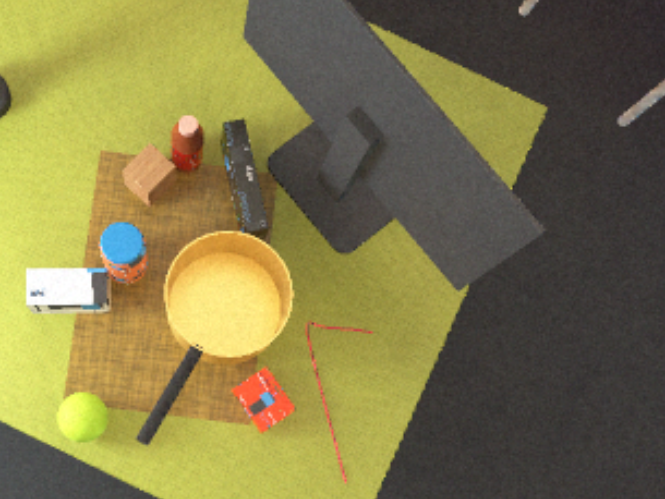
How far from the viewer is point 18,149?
5.048 ft

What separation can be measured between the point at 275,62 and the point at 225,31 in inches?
8.02

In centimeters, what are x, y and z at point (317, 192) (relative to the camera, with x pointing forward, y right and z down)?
(159.8, -2.8, -9.6)

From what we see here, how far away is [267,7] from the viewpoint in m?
1.399

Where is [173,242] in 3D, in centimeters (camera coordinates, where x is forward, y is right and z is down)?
(154.3, -26.9, -1.2)

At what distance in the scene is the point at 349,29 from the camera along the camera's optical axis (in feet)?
4.064

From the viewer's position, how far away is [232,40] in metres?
1.655

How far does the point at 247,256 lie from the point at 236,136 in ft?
0.649

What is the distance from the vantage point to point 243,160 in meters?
1.500

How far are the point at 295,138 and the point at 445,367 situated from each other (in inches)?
33.30

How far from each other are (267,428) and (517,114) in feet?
2.360

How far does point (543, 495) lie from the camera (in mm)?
2194

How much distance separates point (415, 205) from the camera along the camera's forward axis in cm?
142.0

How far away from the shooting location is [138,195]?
5.056ft

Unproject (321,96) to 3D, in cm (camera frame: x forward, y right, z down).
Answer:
(144.4, -1.9, -23.2)

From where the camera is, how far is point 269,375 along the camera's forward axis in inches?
58.49
